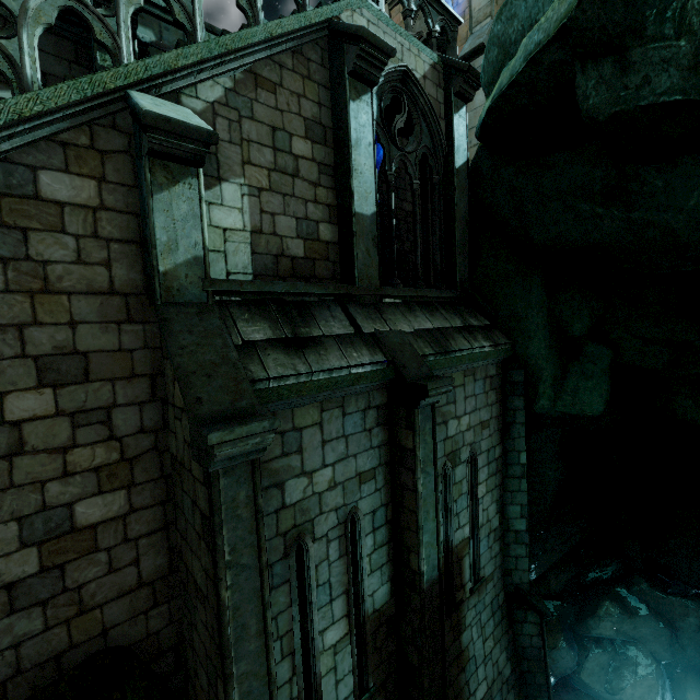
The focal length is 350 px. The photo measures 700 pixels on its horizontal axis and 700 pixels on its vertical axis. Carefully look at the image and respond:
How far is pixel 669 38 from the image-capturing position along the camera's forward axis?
11.8ft

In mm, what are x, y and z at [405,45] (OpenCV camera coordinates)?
(1129, -6228, 7156)

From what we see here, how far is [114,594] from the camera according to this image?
4207mm

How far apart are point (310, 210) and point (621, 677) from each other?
63.4 feet

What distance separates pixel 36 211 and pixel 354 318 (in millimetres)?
4072

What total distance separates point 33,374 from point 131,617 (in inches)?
125

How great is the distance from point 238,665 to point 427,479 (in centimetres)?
334

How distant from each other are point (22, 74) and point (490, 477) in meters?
9.84

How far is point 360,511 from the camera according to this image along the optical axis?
5426 millimetres

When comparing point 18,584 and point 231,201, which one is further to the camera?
point 231,201

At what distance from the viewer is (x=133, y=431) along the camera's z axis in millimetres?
4312

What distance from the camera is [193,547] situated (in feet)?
13.0

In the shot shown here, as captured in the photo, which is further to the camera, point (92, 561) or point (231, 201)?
point (231, 201)

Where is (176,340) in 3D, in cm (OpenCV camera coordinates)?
(-191, -10, 385)

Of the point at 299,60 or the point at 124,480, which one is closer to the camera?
the point at 124,480

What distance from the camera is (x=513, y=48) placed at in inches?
227

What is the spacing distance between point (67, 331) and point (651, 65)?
7.05 m

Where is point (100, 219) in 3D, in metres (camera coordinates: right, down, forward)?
(-2.89, -1.51, 4.05)

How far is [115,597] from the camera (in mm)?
4215

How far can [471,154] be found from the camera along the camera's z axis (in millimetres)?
11219

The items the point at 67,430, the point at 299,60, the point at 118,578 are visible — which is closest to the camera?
the point at 67,430

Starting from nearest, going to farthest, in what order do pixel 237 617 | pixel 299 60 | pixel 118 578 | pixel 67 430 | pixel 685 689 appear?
1. pixel 237 617
2. pixel 67 430
3. pixel 118 578
4. pixel 299 60
5. pixel 685 689

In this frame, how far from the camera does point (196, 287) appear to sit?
171 inches
